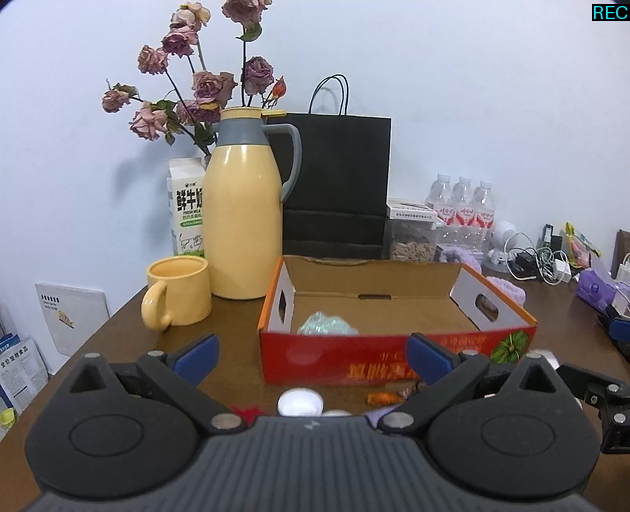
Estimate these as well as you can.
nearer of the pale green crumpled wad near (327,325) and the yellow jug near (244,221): the pale green crumpled wad
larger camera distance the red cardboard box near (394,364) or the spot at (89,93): the spot at (89,93)
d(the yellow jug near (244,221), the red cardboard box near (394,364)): 12 inches
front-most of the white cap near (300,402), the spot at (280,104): the white cap near (300,402)
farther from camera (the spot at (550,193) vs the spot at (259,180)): the spot at (550,193)
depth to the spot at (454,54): 21 inches
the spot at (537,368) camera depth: 3 inches
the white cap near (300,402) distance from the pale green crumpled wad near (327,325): 3 inches
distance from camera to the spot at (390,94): 23 inches
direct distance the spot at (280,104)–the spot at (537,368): 27 inches
